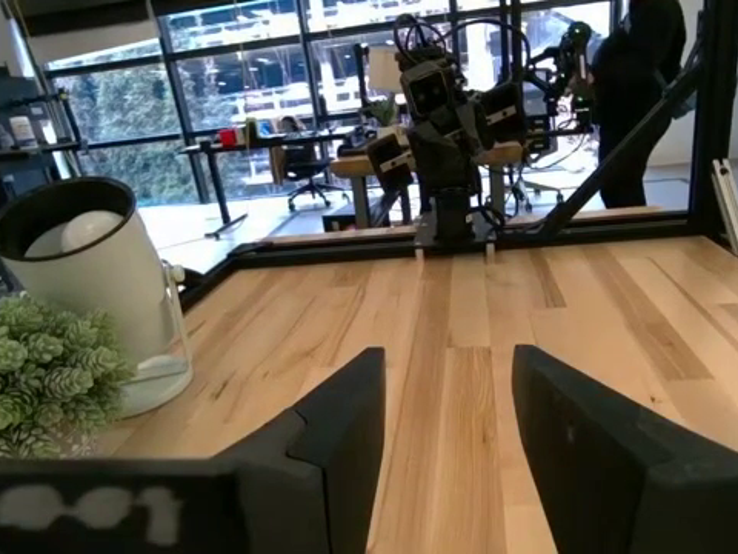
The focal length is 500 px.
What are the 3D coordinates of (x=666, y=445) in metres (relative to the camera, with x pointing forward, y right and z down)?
(0.060, 0.038, 0.022)

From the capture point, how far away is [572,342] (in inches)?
18.34

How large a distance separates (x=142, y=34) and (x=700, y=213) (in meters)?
4.488

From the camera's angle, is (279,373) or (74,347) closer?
(74,347)

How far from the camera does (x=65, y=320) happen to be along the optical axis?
37.3 cm

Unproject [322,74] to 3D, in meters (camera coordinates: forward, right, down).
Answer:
(3.913, -0.356, -1.570)

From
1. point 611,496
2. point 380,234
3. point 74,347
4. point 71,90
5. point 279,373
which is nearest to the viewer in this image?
point 611,496

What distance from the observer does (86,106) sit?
4.295 m

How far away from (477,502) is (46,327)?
0.316m

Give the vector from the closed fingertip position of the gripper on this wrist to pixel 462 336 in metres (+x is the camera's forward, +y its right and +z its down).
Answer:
(0.403, 0.079, 0.041)

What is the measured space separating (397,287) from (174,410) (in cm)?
31.9

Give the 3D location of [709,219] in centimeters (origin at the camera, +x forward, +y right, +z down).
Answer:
(67.0, 48.6, -8.2)

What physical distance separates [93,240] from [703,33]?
72.3cm

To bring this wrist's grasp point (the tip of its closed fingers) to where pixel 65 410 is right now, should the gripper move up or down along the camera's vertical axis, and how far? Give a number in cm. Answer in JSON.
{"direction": "down", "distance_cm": 6.8}

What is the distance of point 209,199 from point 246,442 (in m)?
4.554

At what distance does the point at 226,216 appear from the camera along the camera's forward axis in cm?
403.0

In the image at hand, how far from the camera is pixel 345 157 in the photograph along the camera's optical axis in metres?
1.957

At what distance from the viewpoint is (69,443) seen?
355 millimetres

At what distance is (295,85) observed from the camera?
13.032ft

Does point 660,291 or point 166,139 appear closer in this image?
point 660,291

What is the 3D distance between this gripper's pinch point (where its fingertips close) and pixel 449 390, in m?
0.329

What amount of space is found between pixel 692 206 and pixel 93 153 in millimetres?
4766

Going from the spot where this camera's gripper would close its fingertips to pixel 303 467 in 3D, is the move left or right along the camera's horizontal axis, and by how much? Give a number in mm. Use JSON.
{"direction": "left", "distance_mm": 26}

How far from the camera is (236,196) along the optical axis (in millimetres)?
4231

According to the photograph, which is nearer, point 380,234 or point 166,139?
point 380,234

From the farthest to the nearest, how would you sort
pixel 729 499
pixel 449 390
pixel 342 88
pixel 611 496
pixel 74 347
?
pixel 342 88
pixel 449 390
pixel 74 347
pixel 611 496
pixel 729 499

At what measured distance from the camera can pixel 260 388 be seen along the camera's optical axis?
1.564ft
